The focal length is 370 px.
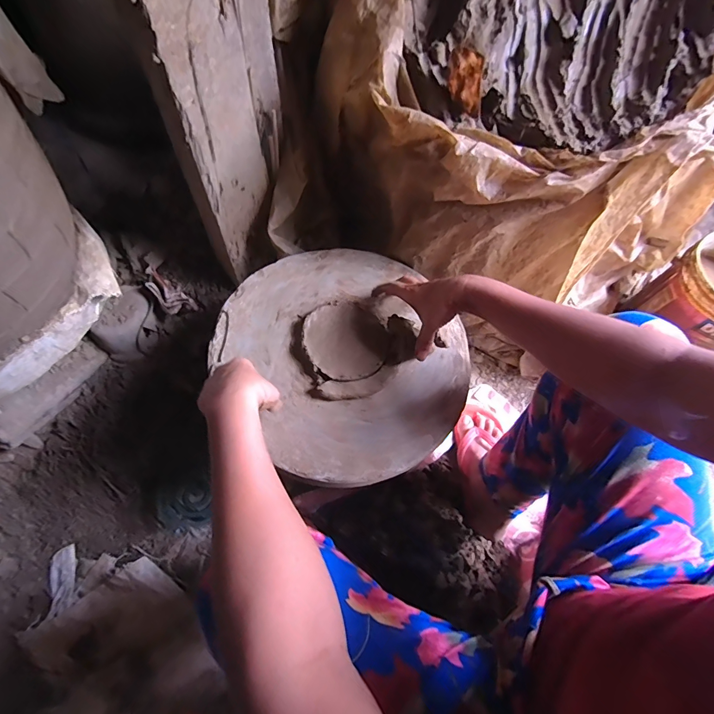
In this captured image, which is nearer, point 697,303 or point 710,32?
point 710,32

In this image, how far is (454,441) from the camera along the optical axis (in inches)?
27.27

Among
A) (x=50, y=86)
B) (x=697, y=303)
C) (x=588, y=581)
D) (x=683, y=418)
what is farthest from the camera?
(x=50, y=86)

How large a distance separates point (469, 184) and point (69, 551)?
2.848ft

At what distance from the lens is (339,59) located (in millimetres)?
470

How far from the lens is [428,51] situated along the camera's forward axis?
436 mm

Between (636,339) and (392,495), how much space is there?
423 mm

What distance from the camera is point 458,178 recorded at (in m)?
0.434

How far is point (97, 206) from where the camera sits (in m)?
0.807

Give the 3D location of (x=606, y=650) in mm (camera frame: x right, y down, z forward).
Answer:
(180, 212, 266)

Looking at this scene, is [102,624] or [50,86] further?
[50,86]

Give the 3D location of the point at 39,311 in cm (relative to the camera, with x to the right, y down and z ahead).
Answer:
(-43.8, -6.2, 50.6)

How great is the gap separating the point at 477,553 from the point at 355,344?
16.63 inches

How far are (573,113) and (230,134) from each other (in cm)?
43.1

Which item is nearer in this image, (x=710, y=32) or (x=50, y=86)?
(x=710, y=32)

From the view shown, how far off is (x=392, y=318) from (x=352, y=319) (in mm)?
60

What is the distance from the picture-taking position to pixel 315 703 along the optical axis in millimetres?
187

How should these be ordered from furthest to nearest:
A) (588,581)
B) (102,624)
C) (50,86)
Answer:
(50,86), (102,624), (588,581)

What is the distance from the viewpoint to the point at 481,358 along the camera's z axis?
0.749 meters

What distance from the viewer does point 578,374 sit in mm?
347

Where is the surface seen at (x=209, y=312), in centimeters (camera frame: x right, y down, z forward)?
(-28.7, -8.7, 71.7)

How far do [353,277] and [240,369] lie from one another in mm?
274

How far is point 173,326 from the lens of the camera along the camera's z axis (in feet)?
2.327
